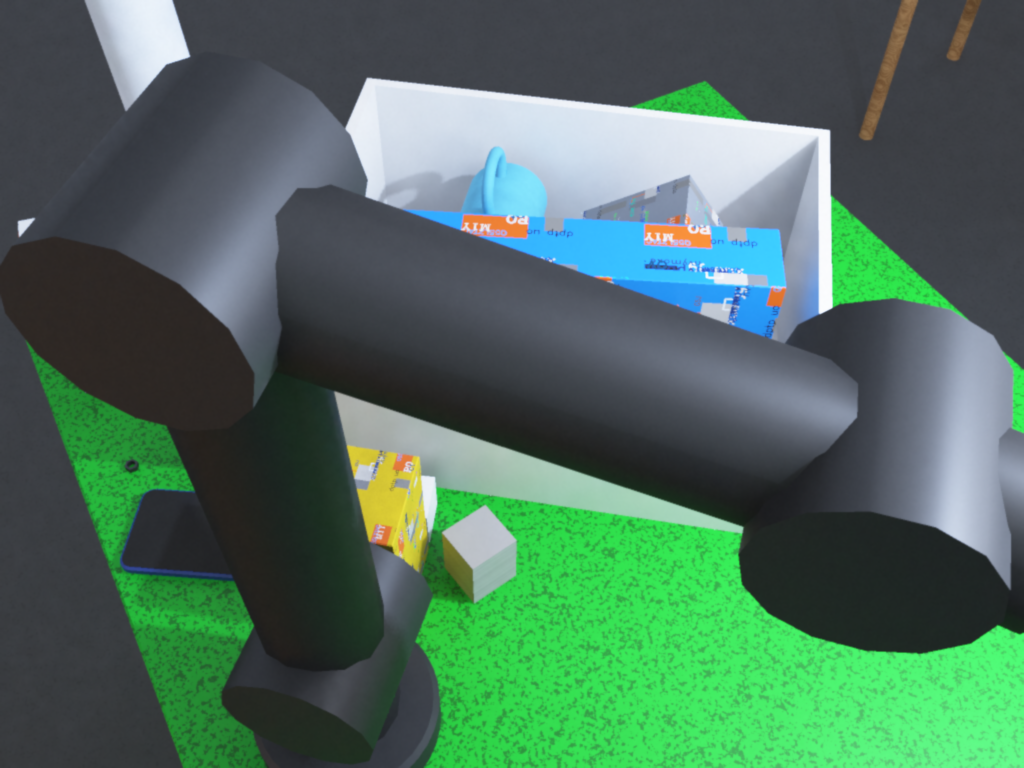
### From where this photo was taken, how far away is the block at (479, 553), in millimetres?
793

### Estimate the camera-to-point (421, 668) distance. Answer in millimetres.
755

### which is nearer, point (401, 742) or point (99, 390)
point (99, 390)

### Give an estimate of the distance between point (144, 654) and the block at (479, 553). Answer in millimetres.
256

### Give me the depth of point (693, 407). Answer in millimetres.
393

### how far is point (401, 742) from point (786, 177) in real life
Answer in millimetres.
570

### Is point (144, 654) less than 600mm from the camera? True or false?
False.

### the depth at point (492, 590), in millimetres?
831

